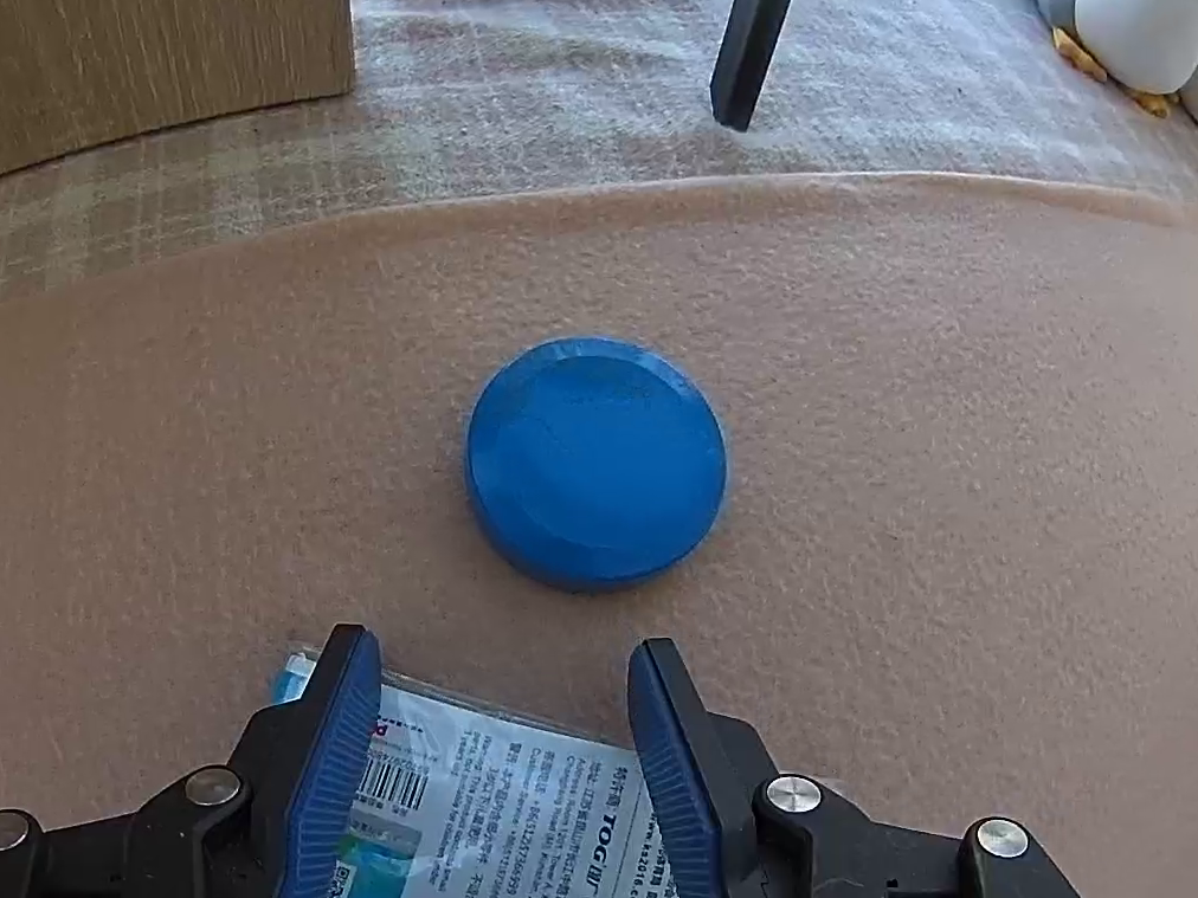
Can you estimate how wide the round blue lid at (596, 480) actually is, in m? 0.051 m
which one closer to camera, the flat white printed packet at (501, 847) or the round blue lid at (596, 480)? the flat white printed packet
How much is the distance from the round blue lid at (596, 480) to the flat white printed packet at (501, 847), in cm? 6.8 cm
